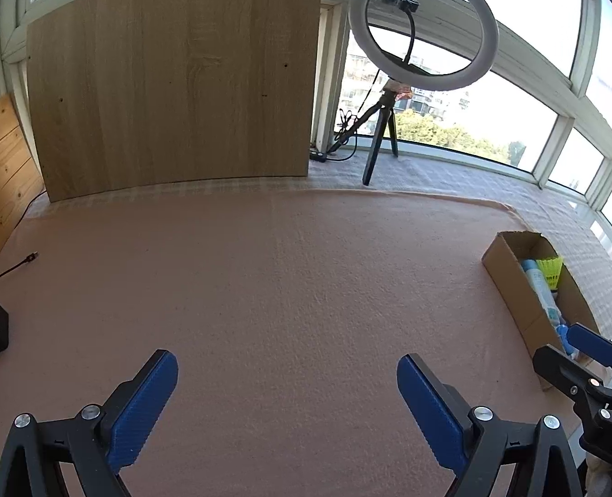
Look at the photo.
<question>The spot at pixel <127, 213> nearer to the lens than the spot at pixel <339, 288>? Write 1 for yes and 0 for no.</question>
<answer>0</answer>
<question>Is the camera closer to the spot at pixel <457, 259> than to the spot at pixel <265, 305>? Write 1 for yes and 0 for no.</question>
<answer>0</answer>
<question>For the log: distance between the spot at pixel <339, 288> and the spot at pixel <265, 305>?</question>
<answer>Approximately 9.5cm.</answer>
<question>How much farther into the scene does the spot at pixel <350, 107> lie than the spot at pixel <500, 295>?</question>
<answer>Estimated 18.1cm.</answer>
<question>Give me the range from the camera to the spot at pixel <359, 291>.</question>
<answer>The camera is 34.4cm from the spot at pixel <359, 291>.</answer>
